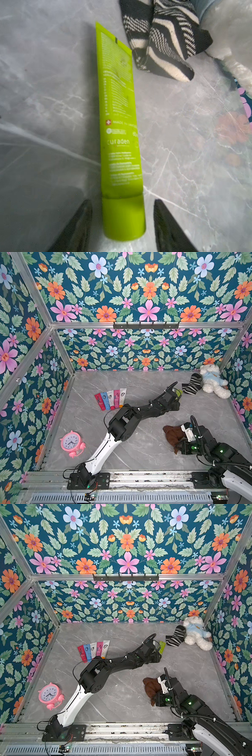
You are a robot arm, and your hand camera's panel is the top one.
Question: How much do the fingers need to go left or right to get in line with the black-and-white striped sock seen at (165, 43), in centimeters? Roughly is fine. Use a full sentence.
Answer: The left-right offset of the black-and-white striped sock seen at (165, 43) with respect to the end effector is 5 centimeters to the right.

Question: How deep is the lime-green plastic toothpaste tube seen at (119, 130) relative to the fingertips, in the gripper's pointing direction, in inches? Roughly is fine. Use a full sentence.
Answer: The approach depth from the fingertips to the lime-green plastic toothpaste tube seen at (119, 130) is about 1 inch.

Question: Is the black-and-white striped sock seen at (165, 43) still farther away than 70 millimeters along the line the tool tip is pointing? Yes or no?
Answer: Yes

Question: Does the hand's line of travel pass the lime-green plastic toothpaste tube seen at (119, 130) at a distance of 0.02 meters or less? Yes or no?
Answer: No

